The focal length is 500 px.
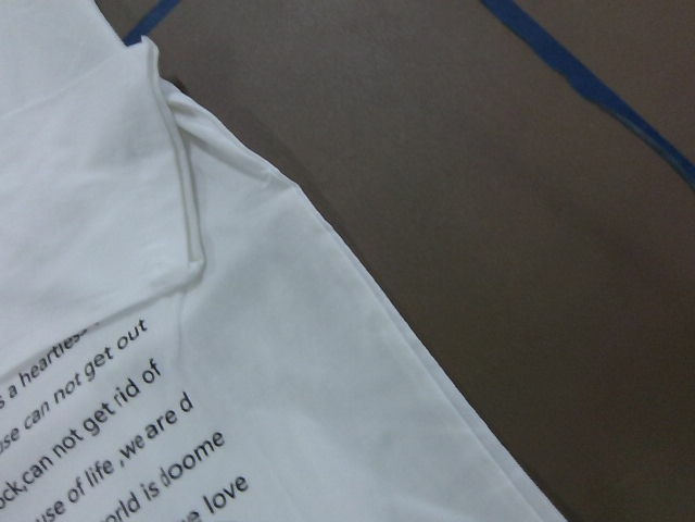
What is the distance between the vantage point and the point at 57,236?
269 millimetres

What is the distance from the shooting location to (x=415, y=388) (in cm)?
21.1

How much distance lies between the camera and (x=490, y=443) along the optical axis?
20.1cm

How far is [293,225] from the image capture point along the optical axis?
0.234 m

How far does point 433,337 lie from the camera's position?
0.704ft

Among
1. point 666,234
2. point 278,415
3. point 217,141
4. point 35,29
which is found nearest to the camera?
point 666,234

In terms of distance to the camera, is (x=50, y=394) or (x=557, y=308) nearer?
(x=557, y=308)

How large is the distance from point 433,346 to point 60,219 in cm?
20.8

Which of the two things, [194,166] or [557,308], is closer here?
[557,308]

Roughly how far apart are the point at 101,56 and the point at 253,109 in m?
0.098

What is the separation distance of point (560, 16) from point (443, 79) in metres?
0.056

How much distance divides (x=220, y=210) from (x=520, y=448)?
6.76 inches

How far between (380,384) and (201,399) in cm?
8.7

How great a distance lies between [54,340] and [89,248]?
0.167 ft

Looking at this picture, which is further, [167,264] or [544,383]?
[167,264]

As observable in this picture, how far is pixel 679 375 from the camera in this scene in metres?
0.188

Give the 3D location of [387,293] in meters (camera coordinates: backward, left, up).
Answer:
(-0.222, -0.017, -0.015)

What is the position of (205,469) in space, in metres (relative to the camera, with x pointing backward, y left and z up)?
(-0.231, 0.066, -0.097)

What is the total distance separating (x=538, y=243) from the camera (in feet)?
0.681

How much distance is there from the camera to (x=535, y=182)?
0.211m

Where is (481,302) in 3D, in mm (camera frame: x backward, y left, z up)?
(-211, -56, -18)

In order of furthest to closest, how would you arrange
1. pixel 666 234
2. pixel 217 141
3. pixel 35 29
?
pixel 35 29
pixel 217 141
pixel 666 234

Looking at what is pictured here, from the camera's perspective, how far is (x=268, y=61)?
254mm
